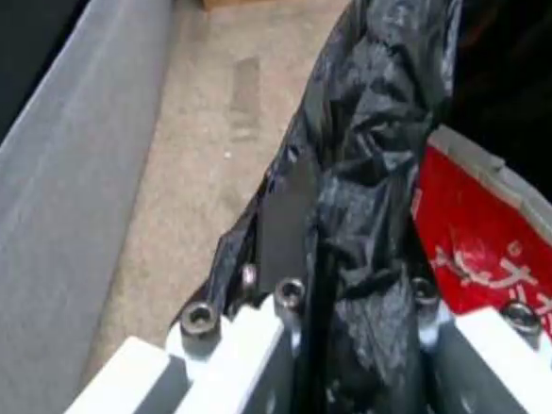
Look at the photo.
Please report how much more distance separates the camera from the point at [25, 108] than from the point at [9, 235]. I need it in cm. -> 9
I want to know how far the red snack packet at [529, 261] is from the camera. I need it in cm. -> 23
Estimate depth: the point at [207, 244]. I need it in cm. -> 58
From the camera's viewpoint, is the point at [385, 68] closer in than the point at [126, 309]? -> Yes.
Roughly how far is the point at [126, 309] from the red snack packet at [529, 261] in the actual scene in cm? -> 43
